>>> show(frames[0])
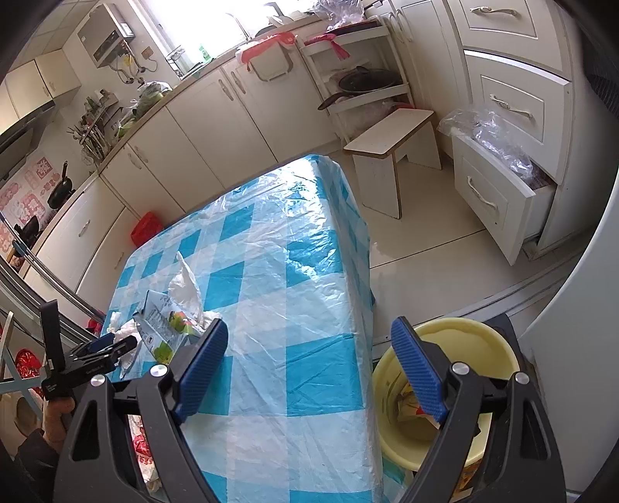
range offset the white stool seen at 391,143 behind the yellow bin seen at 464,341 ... 32.7 cm
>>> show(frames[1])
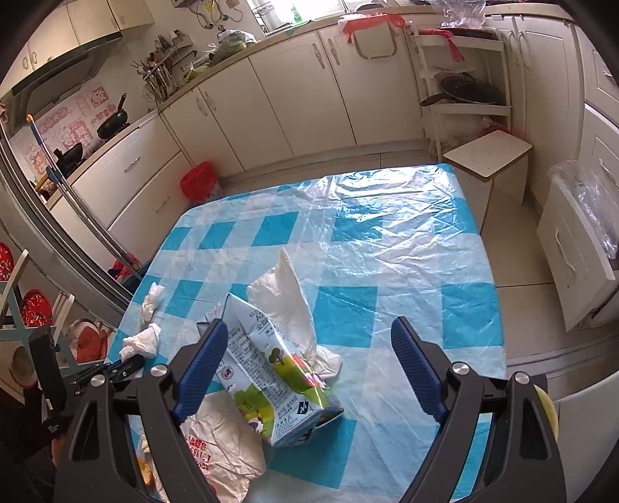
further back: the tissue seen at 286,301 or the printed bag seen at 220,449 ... The tissue
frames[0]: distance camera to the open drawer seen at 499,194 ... 38.7 cm
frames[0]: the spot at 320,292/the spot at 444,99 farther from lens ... The spot at 444,99
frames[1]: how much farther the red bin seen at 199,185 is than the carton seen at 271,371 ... 116.2 cm
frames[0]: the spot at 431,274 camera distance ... 60.7 cm
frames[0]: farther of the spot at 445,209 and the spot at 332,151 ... The spot at 332,151
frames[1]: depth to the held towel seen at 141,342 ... 23.0 cm
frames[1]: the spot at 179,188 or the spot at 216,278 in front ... The spot at 216,278
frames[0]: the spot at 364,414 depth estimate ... 12.3 cm
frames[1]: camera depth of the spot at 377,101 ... 90.9 cm
